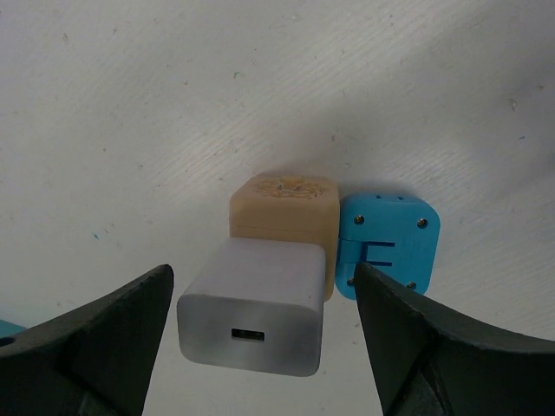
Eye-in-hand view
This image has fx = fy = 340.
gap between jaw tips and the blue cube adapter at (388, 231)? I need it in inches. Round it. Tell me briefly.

Approximately 3 in.

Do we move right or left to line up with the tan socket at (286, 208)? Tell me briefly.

Going by the photo, right.

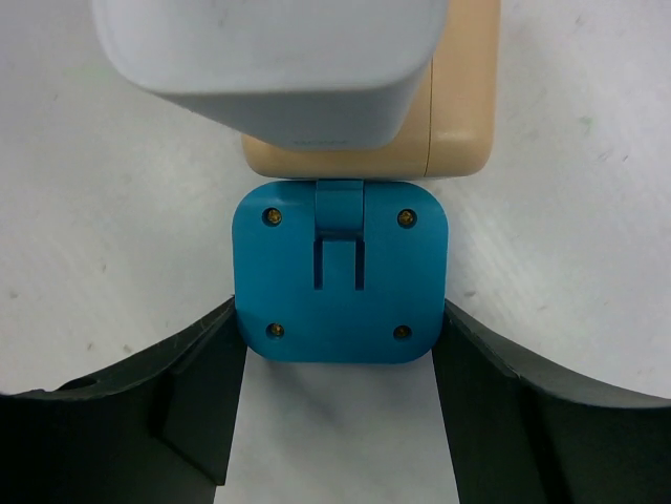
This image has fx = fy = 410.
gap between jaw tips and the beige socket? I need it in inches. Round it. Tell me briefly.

Approximately 3 in.

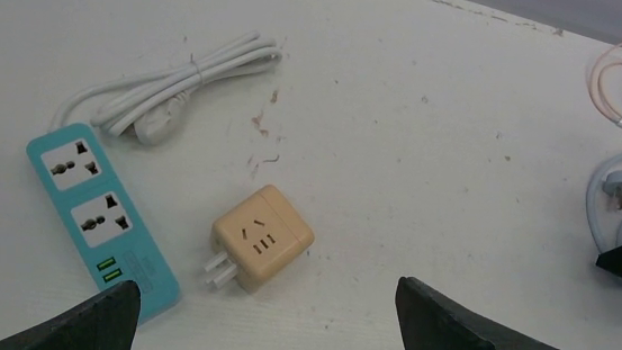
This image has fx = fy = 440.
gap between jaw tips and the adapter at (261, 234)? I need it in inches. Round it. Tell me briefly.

Approximately 7 in.

